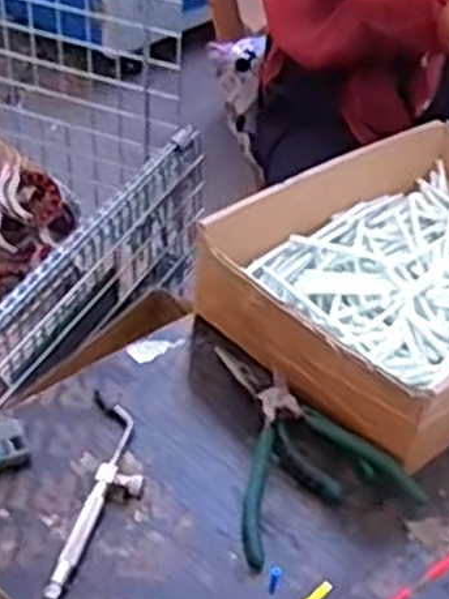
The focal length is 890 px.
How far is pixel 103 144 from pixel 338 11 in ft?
1.609

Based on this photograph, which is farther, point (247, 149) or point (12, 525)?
point (247, 149)

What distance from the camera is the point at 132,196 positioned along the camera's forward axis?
1.272m

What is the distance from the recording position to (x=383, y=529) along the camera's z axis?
601 mm

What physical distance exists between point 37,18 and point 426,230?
0.815 metres

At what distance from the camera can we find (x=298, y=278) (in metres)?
0.752

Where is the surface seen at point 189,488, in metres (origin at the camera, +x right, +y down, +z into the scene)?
(-0.024, 0.132, 0.618)

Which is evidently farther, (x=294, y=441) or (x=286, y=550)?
(x=294, y=441)

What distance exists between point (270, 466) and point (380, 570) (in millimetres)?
103

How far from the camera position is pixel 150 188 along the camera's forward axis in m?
1.311

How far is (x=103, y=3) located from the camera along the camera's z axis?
4.370 ft

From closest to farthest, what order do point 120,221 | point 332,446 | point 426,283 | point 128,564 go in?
1. point 128,564
2. point 332,446
3. point 426,283
4. point 120,221

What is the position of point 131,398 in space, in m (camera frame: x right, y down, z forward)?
(-0.070, 0.075, 0.675)

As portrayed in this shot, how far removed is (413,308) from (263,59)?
26.27 inches

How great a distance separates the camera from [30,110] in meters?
1.507

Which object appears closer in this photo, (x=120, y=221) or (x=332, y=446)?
(x=332, y=446)

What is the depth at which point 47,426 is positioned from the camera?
25.51 inches

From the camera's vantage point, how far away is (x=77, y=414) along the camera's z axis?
0.660 m

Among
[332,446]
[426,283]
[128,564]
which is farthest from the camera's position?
[426,283]

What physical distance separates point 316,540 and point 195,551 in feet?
0.267

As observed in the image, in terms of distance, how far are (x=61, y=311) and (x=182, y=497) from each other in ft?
1.964

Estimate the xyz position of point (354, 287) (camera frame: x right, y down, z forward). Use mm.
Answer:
(111, -10, 754)

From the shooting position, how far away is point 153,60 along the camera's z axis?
1.374 m
